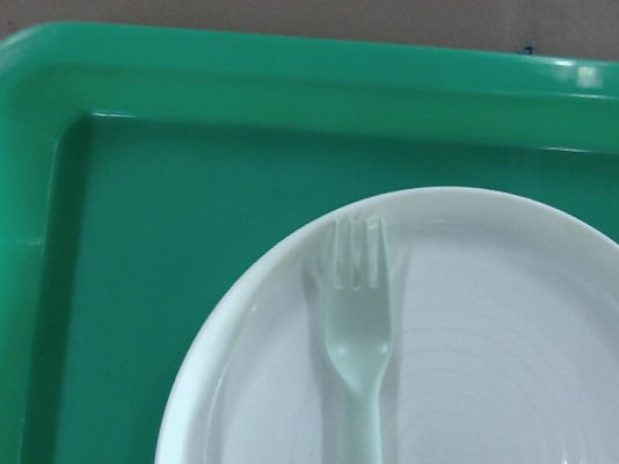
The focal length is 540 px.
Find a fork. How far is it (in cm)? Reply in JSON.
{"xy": [355, 296], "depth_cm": 18.0}
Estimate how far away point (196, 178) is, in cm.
19.1
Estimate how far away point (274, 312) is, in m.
0.181
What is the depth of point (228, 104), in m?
0.185
